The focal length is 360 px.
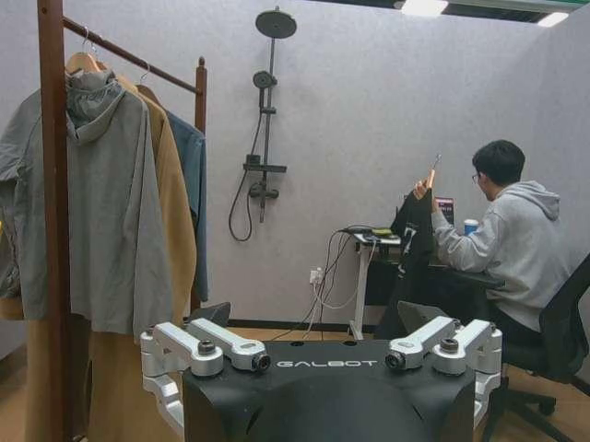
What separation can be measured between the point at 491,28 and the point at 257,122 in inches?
64.31

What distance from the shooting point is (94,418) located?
1.082 metres

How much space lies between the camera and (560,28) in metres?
2.236

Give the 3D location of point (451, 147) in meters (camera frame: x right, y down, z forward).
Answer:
(1.033, -0.527, 2.415)

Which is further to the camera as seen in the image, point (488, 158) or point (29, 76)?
point (29, 76)

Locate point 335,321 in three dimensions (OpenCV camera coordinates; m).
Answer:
(0.267, 0.662, 2.518)

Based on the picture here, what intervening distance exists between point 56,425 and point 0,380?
3.815ft

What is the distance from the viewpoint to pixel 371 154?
239.5cm

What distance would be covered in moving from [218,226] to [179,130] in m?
1.227

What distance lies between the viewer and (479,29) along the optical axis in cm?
232.4

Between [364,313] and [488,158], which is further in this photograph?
[364,313]

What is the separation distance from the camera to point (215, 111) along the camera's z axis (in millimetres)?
2308

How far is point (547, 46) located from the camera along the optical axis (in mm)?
2351

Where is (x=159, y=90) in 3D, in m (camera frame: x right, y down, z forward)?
(-0.858, -0.854, 2.267)

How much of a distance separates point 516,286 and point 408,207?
1.664 feet

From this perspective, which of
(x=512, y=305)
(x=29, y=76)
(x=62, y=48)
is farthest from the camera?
(x=29, y=76)

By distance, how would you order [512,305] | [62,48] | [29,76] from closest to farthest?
[62,48] → [512,305] → [29,76]

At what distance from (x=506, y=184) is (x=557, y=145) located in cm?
104.8

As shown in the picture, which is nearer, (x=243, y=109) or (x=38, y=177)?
(x=38, y=177)

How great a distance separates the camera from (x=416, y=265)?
1.418 metres

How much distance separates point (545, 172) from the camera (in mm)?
2305

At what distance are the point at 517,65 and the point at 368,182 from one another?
124.5 centimetres

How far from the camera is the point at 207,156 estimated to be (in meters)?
2.340
